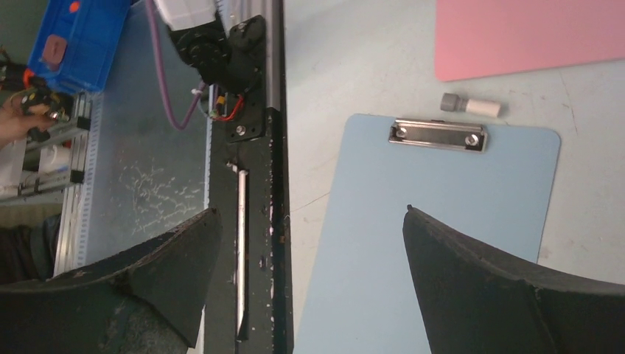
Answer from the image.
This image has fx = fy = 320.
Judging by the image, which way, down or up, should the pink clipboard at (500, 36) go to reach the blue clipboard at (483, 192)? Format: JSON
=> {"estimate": "down"}
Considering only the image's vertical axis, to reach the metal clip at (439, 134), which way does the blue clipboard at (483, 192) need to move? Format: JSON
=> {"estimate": "up"}
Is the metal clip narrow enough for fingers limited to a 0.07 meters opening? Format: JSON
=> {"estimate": true}
